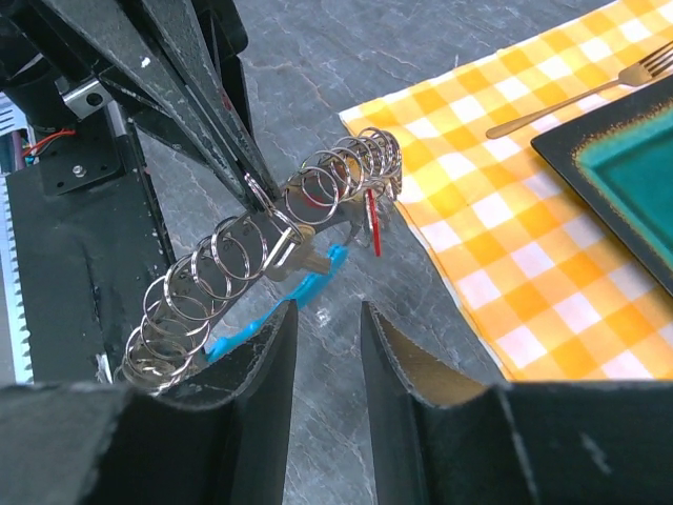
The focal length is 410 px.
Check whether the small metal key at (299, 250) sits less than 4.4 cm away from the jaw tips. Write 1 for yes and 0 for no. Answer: 1
